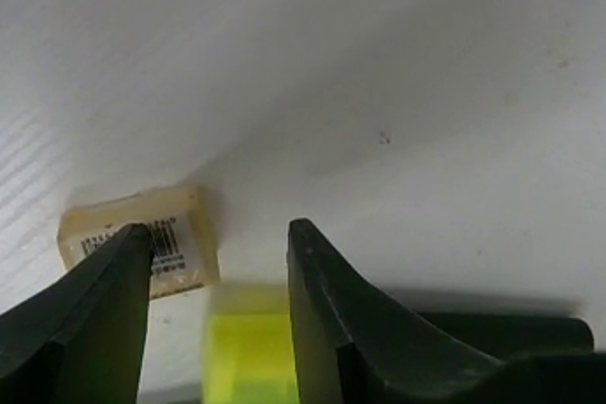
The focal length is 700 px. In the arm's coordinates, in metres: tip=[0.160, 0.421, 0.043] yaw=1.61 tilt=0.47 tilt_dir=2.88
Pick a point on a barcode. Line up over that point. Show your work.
Barcode: at (178, 215)
Spot straight below the gripper: (210, 203)
Error right in the image ≈ -0.007 m
Error up in the image ≈ -0.001 m
Image right, in the arm's axes = (cos(yaw), sin(yaw)) = (cos(1.61), sin(1.61)) = (-0.039, 0.999)
Image up, in the arm's axes = (-sin(yaw), cos(yaw)) = (-0.999, -0.039)
Move = error right × image right + error up × image up = -0.007 × (-0.039, 0.999) + (-0.001) × (-0.999, -0.039) = (0.001, -0.007) m
Goal = tip + move = (0.160, 0.421) + (0.001, -0.007) = (0.161, 0.414) m
Length of the move = √(0.001² + (-0.007)²) = 0.007 m
Lined up before the move (within 0.02 m)? 0.007 < 0.02, so yes
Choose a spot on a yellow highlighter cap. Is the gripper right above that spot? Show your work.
Yellow highlighter cap: at (248, 352)
Spot straight below the gripper: (210, 203)
Error right in the image ≈ 0.007 m
Error up in the image ≈ -0.035 m
Image right, in the arm's axes = (cos(yaw), sin(yaw)) = (cos(1.61), sin(1.61)) = (-0.039, 0.999)
Image up, in the arm's axes = (-sin(yaw), cos(yaw)) = (-0.999, -0.039)
Move = error right × image right + error up × image up = 0.007 × (-0.039, 0.999) + (-0.035) × (-0.999, -0.039) = (0.035, 0.008) m
Goal = tip + move = (0.160, 0.421) + (0.035, 0.008) = (0.195, 0.429) m
Length of the move = √(0.035² + 0.008²) = 0.036 m
Lined up (within 0.02 m)? 0.036 ≥ 0.02, so no
